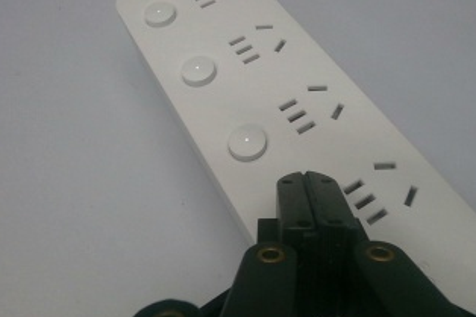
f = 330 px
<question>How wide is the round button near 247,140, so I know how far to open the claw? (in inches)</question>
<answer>roughly 0.5 in</answer>
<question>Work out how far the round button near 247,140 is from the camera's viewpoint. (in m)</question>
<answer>roughly 0.125 m</answer>
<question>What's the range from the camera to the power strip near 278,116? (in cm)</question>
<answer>roughly 13.1 cm</answer>
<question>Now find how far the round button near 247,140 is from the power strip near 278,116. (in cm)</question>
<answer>roughly 1.7 cm</answer>
